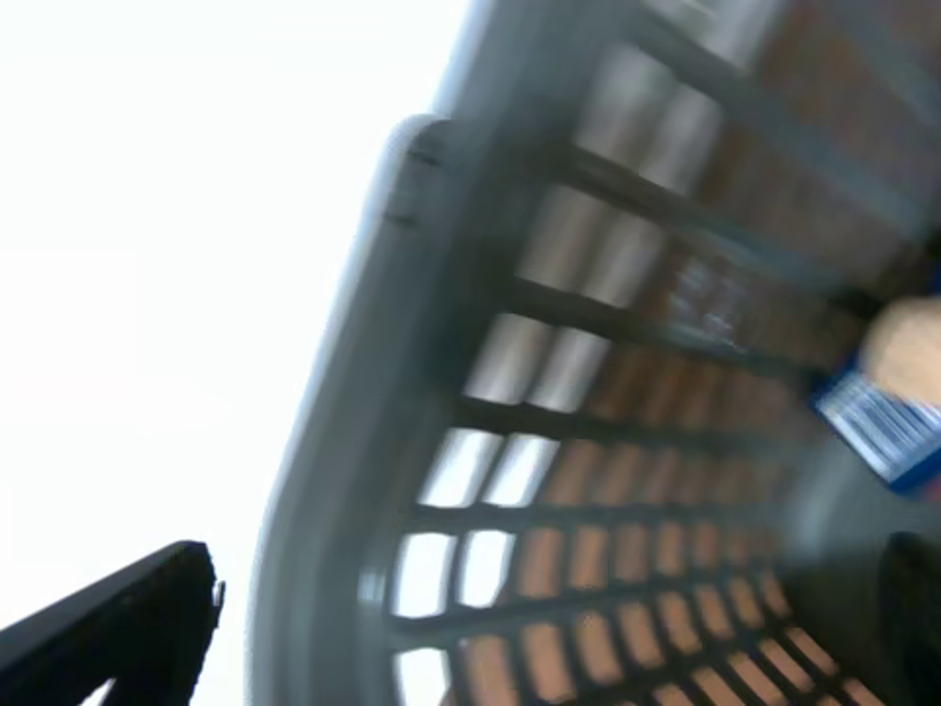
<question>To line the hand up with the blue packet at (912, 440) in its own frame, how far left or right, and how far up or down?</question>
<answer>Right by 5.4 in, then down by 2.0 in.</answer>
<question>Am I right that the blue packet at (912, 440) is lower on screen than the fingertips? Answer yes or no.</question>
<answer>No.</answer>
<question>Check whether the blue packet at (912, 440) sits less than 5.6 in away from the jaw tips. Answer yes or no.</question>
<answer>No.</answer>
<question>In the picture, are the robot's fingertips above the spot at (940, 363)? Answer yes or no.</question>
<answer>No.</answer>
